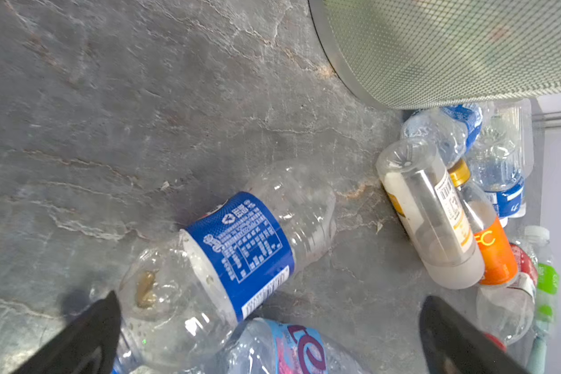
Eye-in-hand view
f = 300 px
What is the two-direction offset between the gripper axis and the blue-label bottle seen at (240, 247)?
Go 0.4 inches left and 1.1 inches down.
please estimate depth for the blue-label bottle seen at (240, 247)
Roughly 6.1 inches from the viewpoint.
